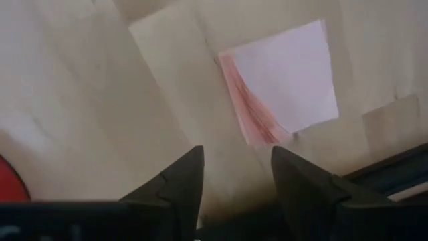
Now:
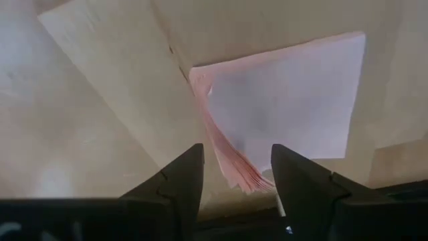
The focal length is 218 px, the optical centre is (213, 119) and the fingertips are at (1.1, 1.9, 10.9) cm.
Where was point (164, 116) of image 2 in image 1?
[200, 93]
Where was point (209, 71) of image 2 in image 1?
[231, 53]
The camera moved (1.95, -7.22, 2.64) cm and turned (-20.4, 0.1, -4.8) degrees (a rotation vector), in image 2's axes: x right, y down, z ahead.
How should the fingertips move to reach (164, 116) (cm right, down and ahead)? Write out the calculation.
In image 1: (200, 93)
Lens distortion: small
With the camera's turn undone = (200, 93) rotated by (20.4, -0.1, 4.8) degrees = (204, 6)
Parallax in y = 6 - 116 = -110 px
Pixels from centre = 6 - 119 = -113 px
Depth = (focal length * move down - pixels from centre * move ahead) / parallax = (218 * (-7.22) - (-113) * 2.64) / (-110) = (-1573.96 - (-298.32)) / (-110) = -1275.64 / (-110) = 11.6 cm
Right of the camera = (x - centre x) * depth / focal length = (164 - 213) * 11.6 / 218 = -2.6 cm
Down from the camera = (y - centre y) * depth / focal length = (116 - 119) * 11.6 / 218 = -0.2 cm
Offset = (right, down, depth) - fingertips = (-2.6, -0.2, 11.6) - (1.1, 1.9, 10.9) = (-3.7, -2.1, 0.7) cm
If I closed now, would that point be between the fingertips? maybe
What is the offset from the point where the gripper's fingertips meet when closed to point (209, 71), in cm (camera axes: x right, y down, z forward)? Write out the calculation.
In image 1: (231, 53)
Lens distortion: small
With the camera's turn undone = (231, 53) rotated by (20.4, -0.1, 4.8) degrees = (244, -44)
Parallax in y = -44 - 71 = -115 px
Pixels from centre = -44 - 119 = -163 px
Depth = (focal length * move down - pixels from centre * move ahead) / parallax = (218 * (-7.22) - (-163) * 2.64) / (-115) = (-1573.96 - (-430.32)) / (-115) = -1143.64 / (-115) = 9.9 cm
Right of the camera = (x - centre x) * depth / focal length = (209 - 213) * 9.9 / 218 = -0.2 cm
Down from the camera = (y - centre y) * depth / focal length = (71 - 119) * 9.9 / 218 = -2.2 cm
Offset = (right, down, depth) - fingertips = (-0.2, -2.2, 9.9) - (1.1, 1.9, 10.9) = (-1.3, -4.1, -1.0) cm
If I closed now, would that point be between the fingertips? no
